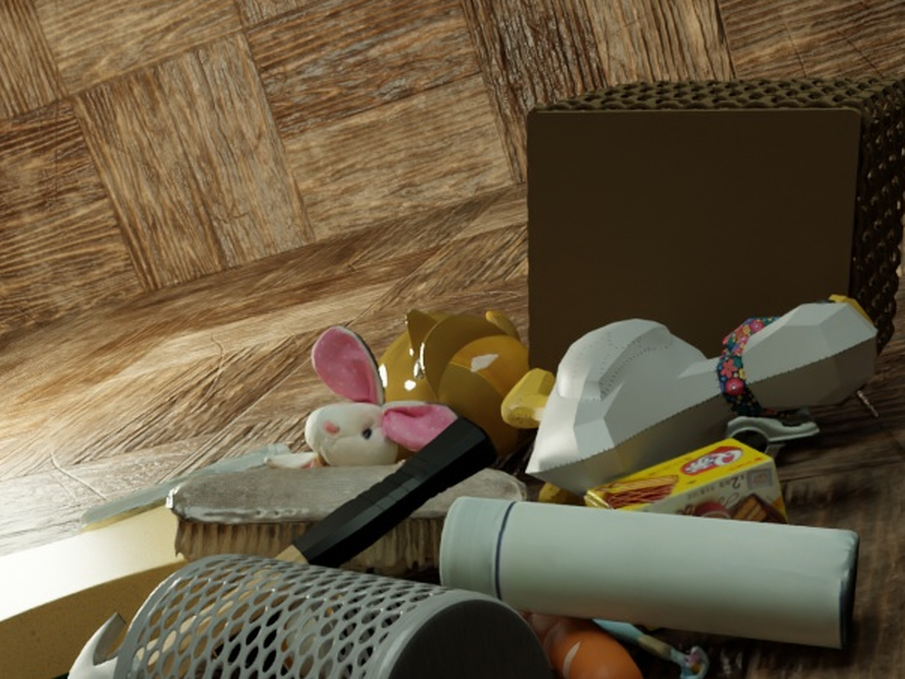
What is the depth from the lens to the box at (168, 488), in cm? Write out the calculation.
Edge pixels: (79, 521), (288, 447)
True size across the view ≈ 21.2 cm
Size in pixels = √((288 − 79)² + (521 − 447)²) = 222 px
Focal length ≈ 1380 px
Distance from the camera = focal length × true size ÷ size in pixels = 1380 × 21.2 ÷ 222 = 131.8 cm
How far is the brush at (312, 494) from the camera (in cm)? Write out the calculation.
Edge pixels: (168, 498), (527, 496)
True size across the view ≈ 26.9 cm
Size in pixels = √((527 − 168)² + (498 − 496)²) = 359 px
Distance from the camera = focal length × true size ÷ size in pixels = 1380 × 26.9 ÷ 359 = 103.4 cm
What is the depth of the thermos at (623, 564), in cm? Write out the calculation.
Edge pixels: (439, 548), (855, 590)
True size across the view ≈ 24.0 cm
Size in pixels = √((855 − 439)² + (590 − 548)²) = 418 px
Distance from the camera = focal length × true size ÷ size in pixels = 1380 × 24.0 ÷ 418 = 79.2 cm
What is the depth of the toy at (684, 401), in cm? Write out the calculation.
Edge pixels: (536, 429), (878, 337)
True size across the view ≈ 24.5 cm
Size in pixels = √((878 − 536)² + (429 − 337)²) = 354 px
Distance from the camera = focal length × true size ÷ size in pixels = 1380 × 24.5 ÷ 354 = 95.5 cm
